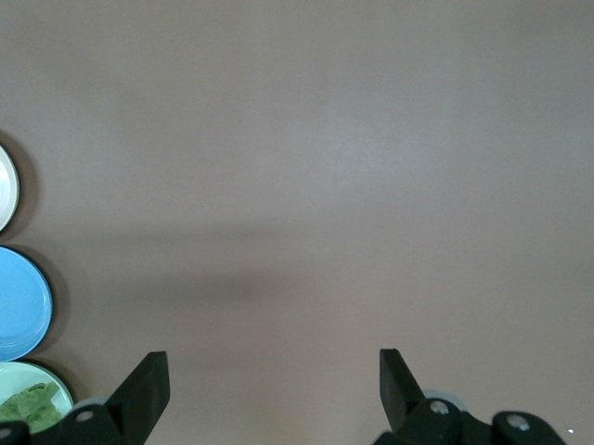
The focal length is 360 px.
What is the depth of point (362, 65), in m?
0.552
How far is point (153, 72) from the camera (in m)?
0.557
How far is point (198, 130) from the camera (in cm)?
56.8
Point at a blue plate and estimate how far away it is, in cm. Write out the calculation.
Pixel: (25, 296)
Endpoints: (25, 258), (25, 354)
Apparent span = 354 - 258 = 96 px
Real span ~ 16.4 cm
Distance = focal length * real span / apparent span = 360 * 16.4 / 96 = 61.5 cm
